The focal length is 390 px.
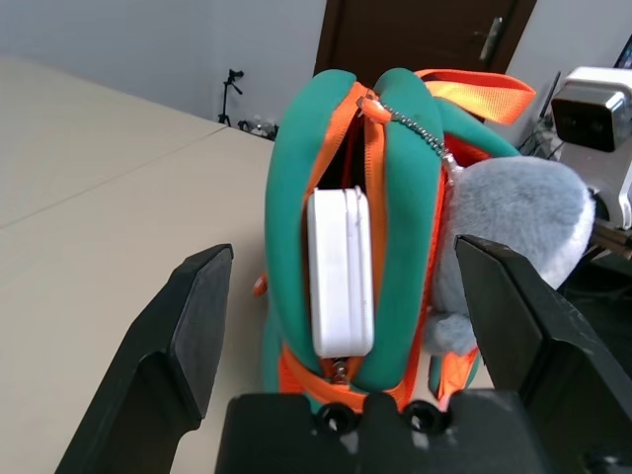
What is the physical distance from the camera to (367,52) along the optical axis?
2.187m

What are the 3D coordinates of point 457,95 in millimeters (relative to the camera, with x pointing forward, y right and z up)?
(226, 81, 84)

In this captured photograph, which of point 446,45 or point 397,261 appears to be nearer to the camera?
point 397,261

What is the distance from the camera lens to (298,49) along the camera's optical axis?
2291 millimetres

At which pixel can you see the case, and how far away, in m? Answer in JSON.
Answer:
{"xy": [341, 273], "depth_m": 0.187}

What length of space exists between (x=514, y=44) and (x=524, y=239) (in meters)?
2.198

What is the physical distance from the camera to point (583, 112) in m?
0.249

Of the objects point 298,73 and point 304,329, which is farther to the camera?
point 298,73

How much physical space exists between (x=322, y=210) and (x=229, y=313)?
0.222 meters

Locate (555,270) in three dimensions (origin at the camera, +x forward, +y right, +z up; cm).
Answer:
(16.0, 9.7, -1.2)

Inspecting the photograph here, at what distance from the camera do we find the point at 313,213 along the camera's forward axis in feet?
0.612

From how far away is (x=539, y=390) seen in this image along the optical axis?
0.256ft

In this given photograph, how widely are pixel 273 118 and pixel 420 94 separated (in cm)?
246.9

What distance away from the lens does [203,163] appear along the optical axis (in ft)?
2.072

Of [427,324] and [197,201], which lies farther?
[197,201]

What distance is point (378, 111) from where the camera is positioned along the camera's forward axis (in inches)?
7.55

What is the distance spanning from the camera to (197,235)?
0.463 m

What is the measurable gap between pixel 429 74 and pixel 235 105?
2537 millimetres
